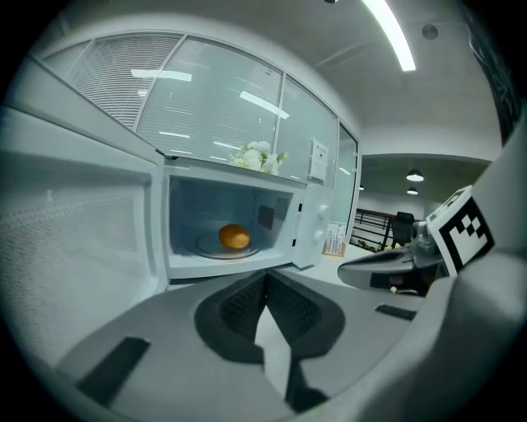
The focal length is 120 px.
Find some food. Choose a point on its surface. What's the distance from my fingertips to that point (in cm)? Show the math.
Where the fingertips would meet: pixel (272, 267), depth: about 11.0 cm
Food: pixel (235, 237), depth: about 30.5 cm
Ahead = object depth - fingertip depth = 30.5 - 11.0 = 19.5 cm
Right of the fingertips: about -8.2 cm
Down from the fingertips: about 1.6 cm
Straight-line distance = sqrt(ahead^2 + right^2 + down^2) = sqrt(19.5^2 + (-8.2)^2 + 1.6^2) = 21.2 cm
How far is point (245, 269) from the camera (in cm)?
28.2
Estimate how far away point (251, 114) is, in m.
0.88
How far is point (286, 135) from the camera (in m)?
1.08
